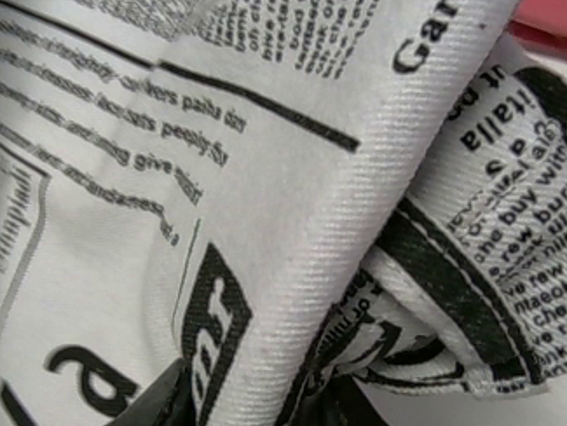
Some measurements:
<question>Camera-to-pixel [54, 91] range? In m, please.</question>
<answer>0.183 m.</answer>
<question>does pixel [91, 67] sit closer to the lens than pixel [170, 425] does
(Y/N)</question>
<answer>N.</answer>
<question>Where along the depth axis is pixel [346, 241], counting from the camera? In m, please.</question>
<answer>0.097 m.</answer>
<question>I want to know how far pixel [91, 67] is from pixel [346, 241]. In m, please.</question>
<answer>0.105 m.</answer>
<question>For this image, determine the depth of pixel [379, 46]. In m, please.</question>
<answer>0.100 m.</answer>
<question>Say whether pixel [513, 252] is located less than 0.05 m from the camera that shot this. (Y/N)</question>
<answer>N.</answer>
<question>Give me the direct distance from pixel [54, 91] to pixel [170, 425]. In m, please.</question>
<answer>0.112 m.</answer>
